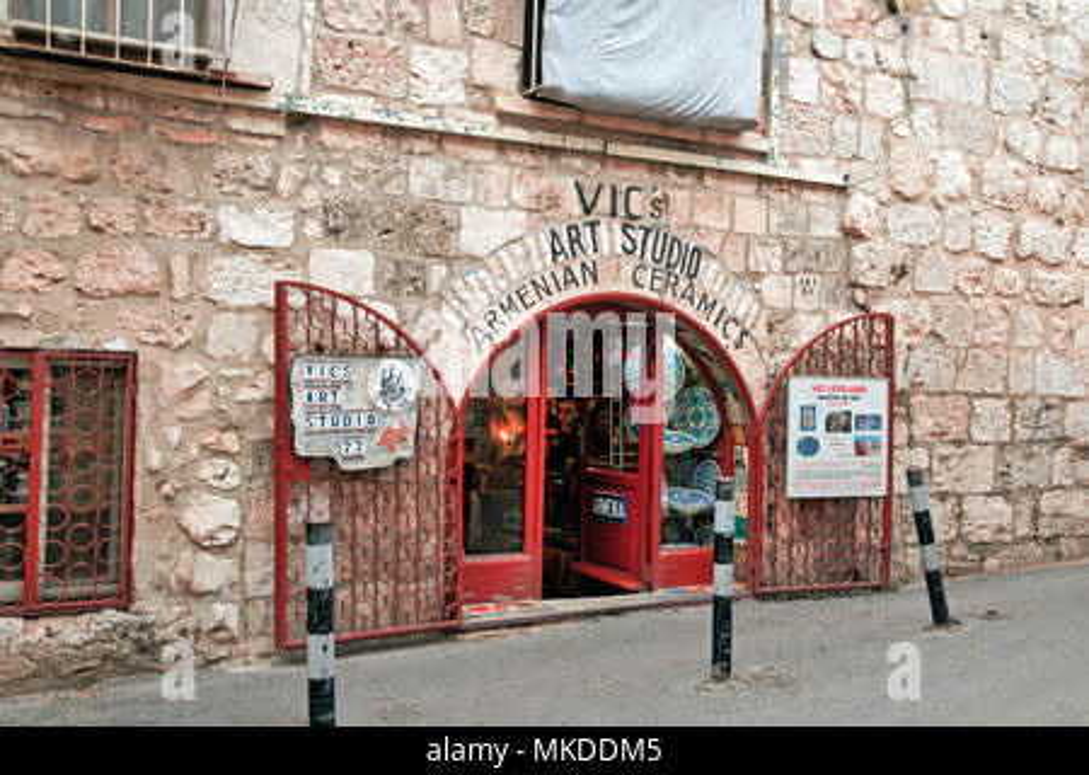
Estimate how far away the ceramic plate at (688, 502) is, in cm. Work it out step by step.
Edges: (662, 496), (713, 503)
Physical size: about 36.7 cm
Size in pixels = sqrt((713 - 662)^2 + (503 - 496)^2) = 51 px
Focal length: about 1040 px
Depth = focal length * physical size / size in pixels = 1040 * 36.7 / 51 = 748.4 cm
